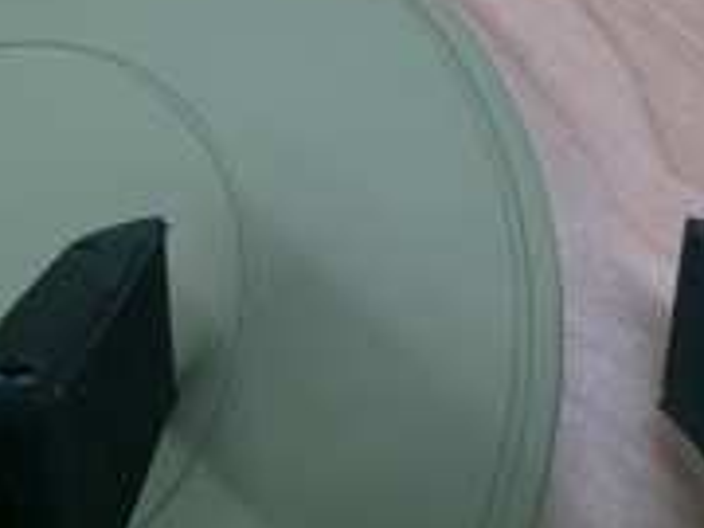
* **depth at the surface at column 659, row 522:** 4.3 inches
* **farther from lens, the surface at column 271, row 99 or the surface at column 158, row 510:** the surface at column 271, row 99
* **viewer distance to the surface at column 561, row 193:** 4.9 inches
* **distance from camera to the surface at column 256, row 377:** 4.3 inches
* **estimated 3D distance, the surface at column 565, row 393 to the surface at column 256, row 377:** 1.6 inches
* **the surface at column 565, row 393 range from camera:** 4.6 inches
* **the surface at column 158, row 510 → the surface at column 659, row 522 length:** 2.4 inches
